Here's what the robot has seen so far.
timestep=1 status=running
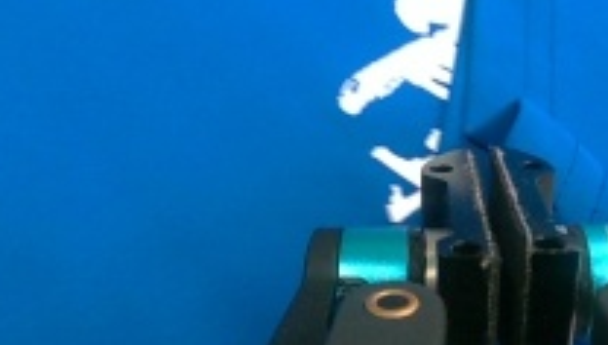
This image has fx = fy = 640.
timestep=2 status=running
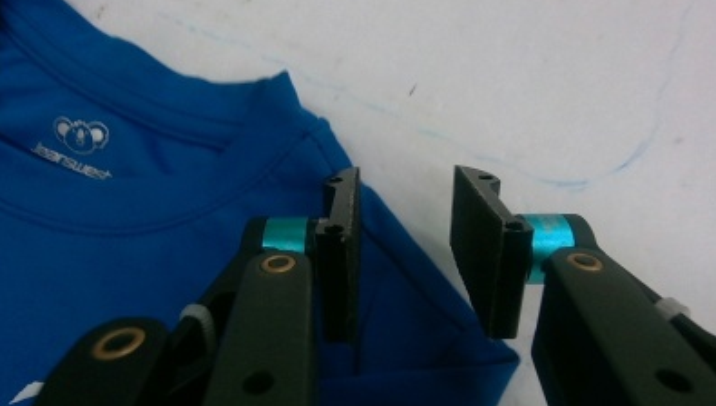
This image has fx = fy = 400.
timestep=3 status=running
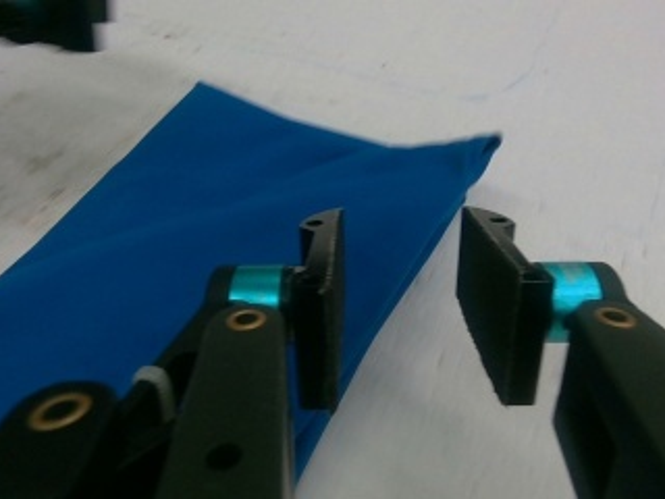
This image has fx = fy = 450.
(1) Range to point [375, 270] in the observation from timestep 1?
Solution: The picture puts point [375, 270] in the observation from timestep 1 at a depth of 8.7 cm.
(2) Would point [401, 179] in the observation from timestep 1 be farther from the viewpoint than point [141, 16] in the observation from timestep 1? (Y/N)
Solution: N
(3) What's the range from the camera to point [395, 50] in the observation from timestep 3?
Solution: As far as I can tell, point [395, 50] in the observation from timestep 3 is 26.0 cm from the camera.
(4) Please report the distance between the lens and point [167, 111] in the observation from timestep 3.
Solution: Point [167, 111] in the observation from timestep 3 lies at roughly 26.3 cm from the camera.
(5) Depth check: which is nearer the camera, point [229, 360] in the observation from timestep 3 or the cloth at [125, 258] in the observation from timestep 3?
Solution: Checking point [229, 360] in the observation from timestep 3 against the cloth at [125, 258] in the observation from timestep 3, the one with less depth is point [229, 360] in the observation from timestep 3.
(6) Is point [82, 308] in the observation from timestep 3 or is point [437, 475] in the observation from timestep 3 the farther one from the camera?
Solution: Ranking point [82, 308] in the observation from timestep 3 and point [437, 475] in the observation from timestep 3 by depth, the farther comes out as point [82, 308] in the observation from timestep 3.
